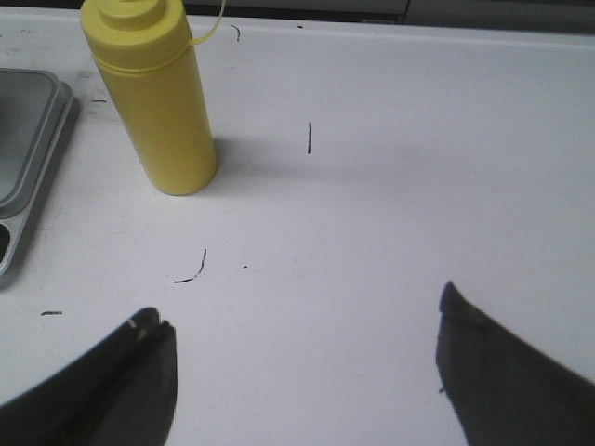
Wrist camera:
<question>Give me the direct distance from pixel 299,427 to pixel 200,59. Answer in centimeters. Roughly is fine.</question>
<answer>They're about 37 centimeters apart.</answer>
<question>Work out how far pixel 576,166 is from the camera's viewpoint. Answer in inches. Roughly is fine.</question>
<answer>I'd say 17 inches.</answer>
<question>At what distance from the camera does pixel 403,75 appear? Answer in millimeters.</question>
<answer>I'd say 486 millimeters.</answer>
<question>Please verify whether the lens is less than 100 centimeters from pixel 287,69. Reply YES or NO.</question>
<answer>YES</answer>
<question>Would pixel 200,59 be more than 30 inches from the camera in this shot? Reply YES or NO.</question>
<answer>NO</answer>
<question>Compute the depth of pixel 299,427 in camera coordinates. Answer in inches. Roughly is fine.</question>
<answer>The depth is 12 inches.</answer>
